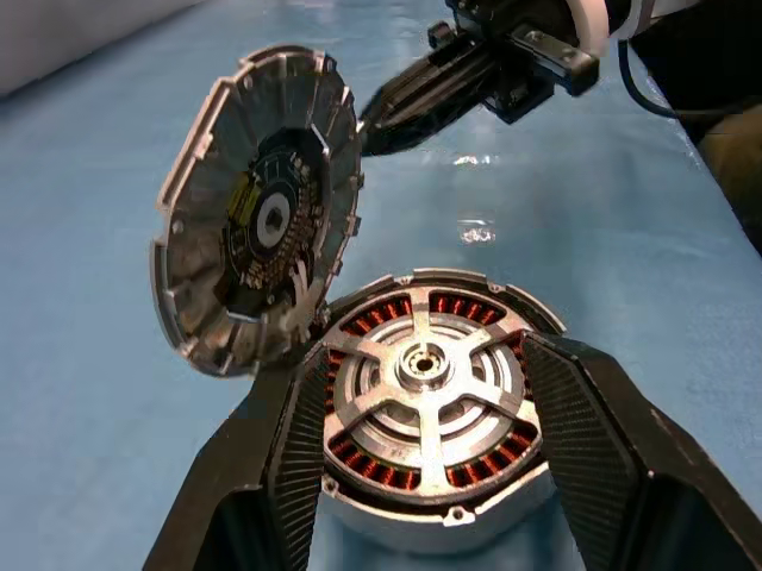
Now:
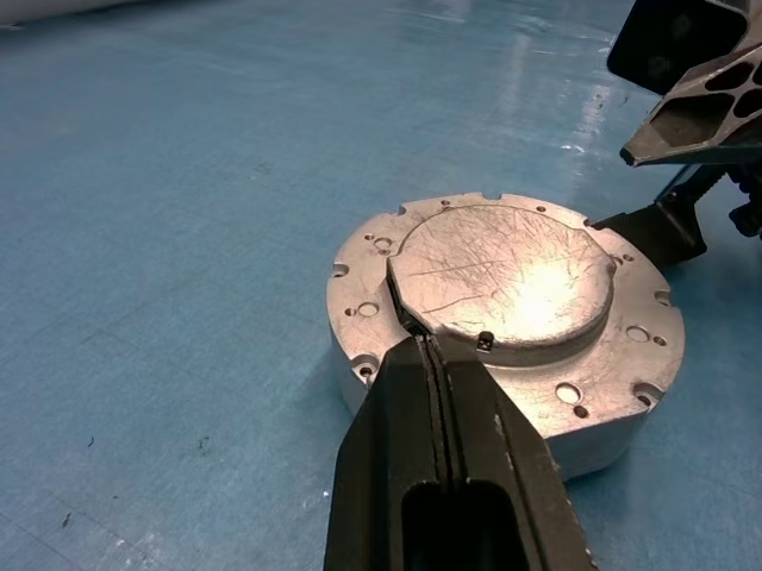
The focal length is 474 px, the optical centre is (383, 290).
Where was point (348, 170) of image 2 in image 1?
hidden
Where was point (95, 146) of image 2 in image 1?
[16, 287]
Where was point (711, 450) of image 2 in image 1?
hidden
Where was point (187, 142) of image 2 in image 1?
[107, 255]
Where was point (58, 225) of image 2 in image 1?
[5, 388]
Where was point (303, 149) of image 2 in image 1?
hidden
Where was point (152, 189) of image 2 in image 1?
[88, 319]
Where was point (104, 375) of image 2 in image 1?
[98, 536]
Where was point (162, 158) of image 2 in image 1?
[88, 281]
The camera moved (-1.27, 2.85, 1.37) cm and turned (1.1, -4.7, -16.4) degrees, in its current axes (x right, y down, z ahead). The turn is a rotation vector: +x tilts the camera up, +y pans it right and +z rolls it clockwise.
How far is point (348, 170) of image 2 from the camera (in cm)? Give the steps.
In image 1: hidden, so can't triangulate
Depth by eye ≈ 24.6 cm
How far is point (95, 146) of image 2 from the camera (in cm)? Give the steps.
In image 1: (16, 287)
Lens distortion: too large to triangulate
Depth by eye ≈ 25.2 cm
